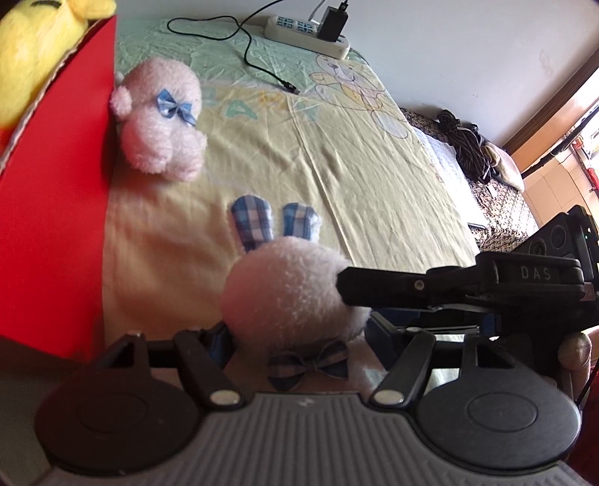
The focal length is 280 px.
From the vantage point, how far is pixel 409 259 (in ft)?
0.866

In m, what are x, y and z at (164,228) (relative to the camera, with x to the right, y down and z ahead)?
(-0.106, -0.015, 0.185)

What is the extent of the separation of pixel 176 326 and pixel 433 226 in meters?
0.285

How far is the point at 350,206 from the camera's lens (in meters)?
0.268

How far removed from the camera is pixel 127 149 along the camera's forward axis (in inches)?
6.35

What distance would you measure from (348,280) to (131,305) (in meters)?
0.137

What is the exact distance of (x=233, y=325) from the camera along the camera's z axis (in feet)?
0.410

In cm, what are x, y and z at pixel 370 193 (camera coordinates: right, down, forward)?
(6.5, -5.9, 28.8)

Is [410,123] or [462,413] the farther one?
[410,123]

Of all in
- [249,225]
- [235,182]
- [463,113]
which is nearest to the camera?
[249,225]

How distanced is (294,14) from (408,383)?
645 millimetres

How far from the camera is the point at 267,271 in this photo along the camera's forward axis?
0.412 ft

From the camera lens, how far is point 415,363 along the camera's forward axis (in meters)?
0.076

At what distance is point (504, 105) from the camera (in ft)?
2.536

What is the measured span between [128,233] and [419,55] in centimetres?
77.9

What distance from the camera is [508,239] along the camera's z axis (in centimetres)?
73.6

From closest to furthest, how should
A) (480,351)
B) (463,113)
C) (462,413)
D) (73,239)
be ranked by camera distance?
(462,413), (480,351), (73,239), (463,113)

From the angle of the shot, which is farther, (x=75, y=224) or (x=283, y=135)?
(x=283, y=135)

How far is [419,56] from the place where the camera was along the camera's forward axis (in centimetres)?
57.7

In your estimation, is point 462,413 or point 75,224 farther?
point 75,224

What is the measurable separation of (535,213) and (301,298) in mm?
2669

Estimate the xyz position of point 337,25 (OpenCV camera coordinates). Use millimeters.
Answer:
(52, -404, 382)

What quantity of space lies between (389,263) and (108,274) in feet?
0.764
